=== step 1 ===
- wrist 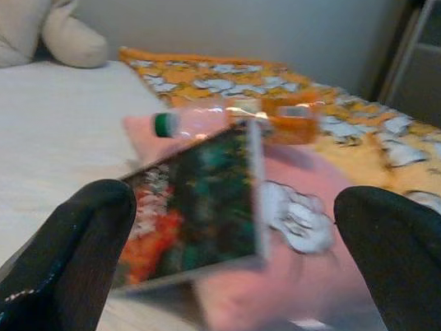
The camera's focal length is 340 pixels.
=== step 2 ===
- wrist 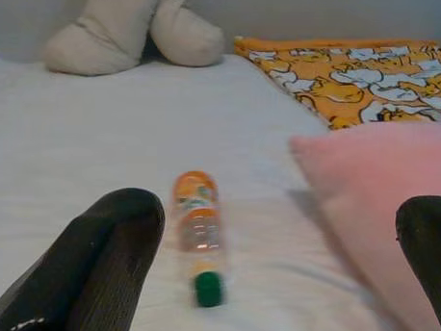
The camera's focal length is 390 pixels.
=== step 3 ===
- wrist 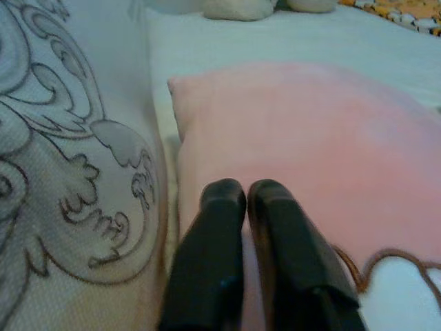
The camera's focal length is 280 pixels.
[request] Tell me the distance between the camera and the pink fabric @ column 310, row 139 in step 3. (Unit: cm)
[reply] Somewhere near 20.1 cm.
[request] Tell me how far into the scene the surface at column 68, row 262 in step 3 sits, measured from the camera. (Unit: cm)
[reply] 9.8 cm or so.
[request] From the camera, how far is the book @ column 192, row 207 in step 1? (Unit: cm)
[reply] Roughly 31.3 cm from the viewpoint.
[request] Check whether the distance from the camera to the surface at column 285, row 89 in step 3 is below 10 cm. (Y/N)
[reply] N
